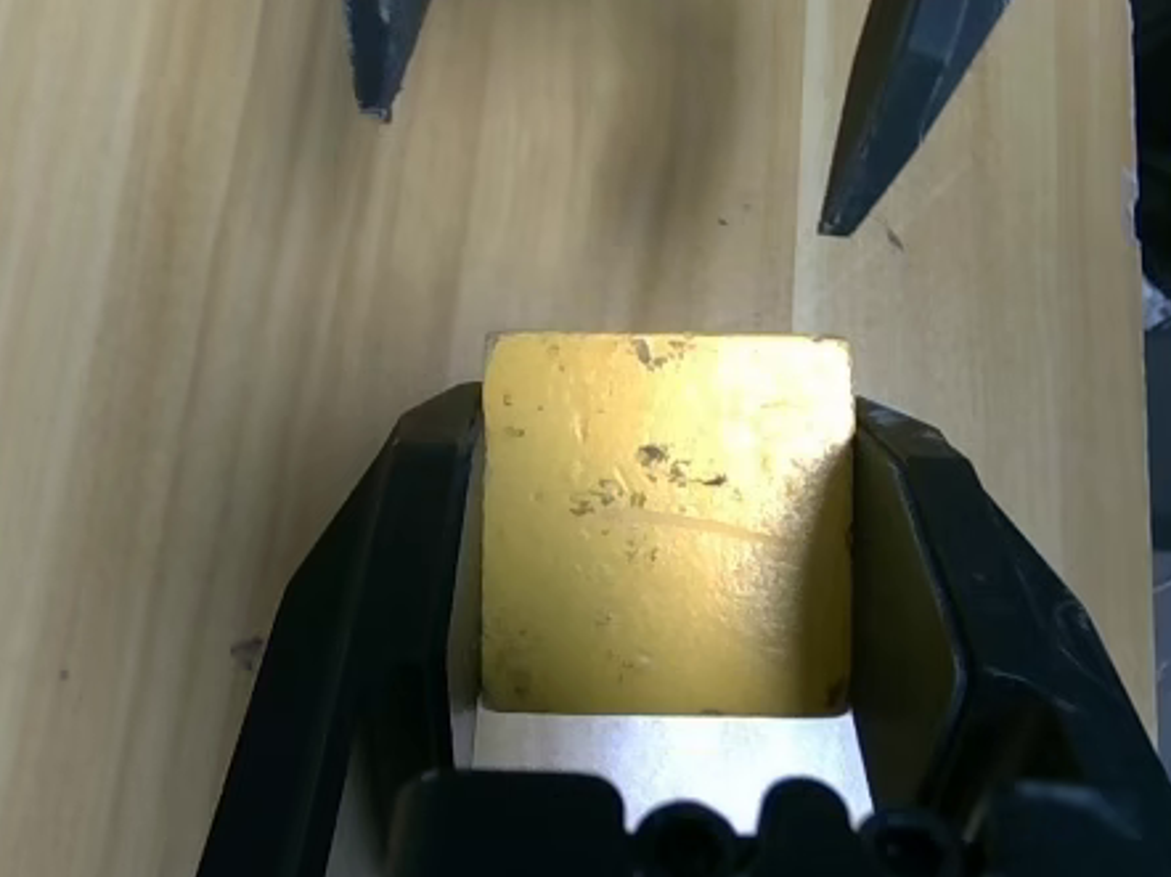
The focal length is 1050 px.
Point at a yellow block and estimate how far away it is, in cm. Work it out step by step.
Location: (663, 467)
Edge pixels: (667, 335), (667, 711)
Size in the image = 711 - 335 = 376 px
Real size: about 3.9 cm
Distance = focal length * real size / size in the image = 1050 * 3.9 / 376 = 10.9 cm
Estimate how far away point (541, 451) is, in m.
0.11
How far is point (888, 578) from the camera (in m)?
0.10
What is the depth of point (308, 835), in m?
0.07
